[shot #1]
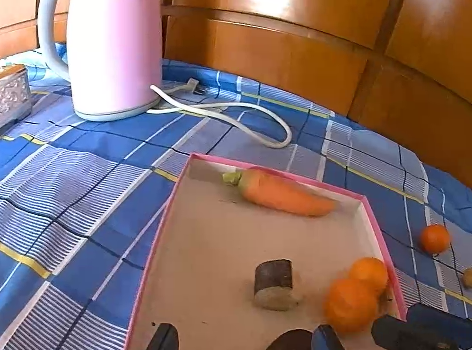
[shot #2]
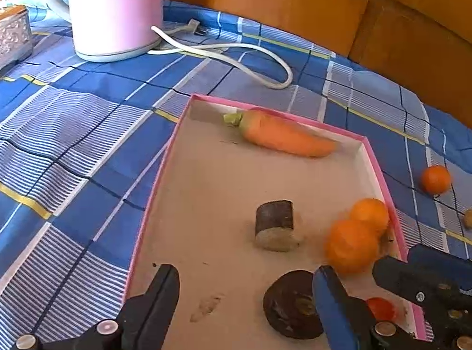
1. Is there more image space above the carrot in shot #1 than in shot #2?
yes
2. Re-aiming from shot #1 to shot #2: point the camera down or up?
down
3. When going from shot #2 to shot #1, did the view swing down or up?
up
